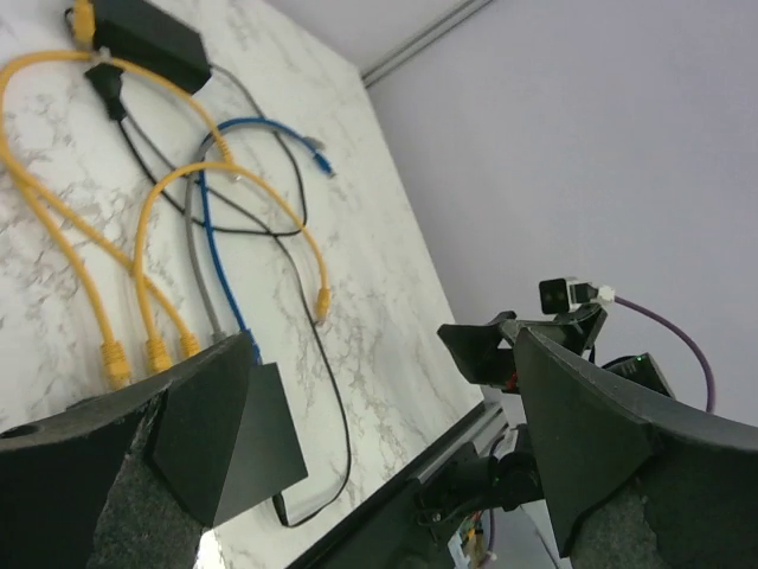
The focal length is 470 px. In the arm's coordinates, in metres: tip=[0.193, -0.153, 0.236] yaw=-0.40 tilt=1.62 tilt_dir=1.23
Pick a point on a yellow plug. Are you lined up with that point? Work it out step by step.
Yellow plug: pixel (114, 358)
Spot straight below the gripper: (41, 497)
Error right in the picture ~ -0.004 m
Error up in the picture ~ 0.080 m
Picture right, in the arm's axes = (cos(yaw), sin(yaw)) = (cos(-0.40), sin(-0.40)) = (0.921, -0.389)
Picture up, in the arm's axes = (-sin(yaw), cos(yaw)) = (0.389, 0.921)
Move = error right * picture right + error up * picture up = -0.004 * (0.921, -0.389) + 0.080 * (0.389, 0.921) = (0.027, 0.075) m
Goal = tip + move = (0.193, -0.153) + (0.027, 0.075) = (0.220, -0.078) m
Length of the move = sqrt(0.027**2 + 0.075**2) = 0.080 m
Lined up (within 0.02 m)? 0.080 >= 0.02, so no
